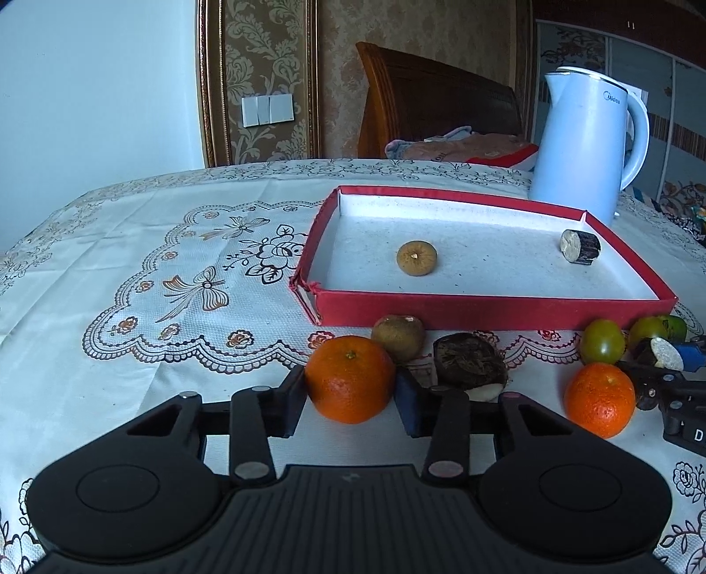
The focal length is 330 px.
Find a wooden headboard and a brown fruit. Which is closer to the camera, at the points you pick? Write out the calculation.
Wooden headboard: at (418, 98), depth ~ 121.2 cm
Brown fruit: at (415, 258), depth ~ 24.6 cm
Compare the depths: 24.6 < 121.2
Closer to the camera: brown fruit
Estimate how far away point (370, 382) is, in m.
0.132
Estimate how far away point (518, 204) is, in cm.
33.9
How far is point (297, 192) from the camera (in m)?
0.439
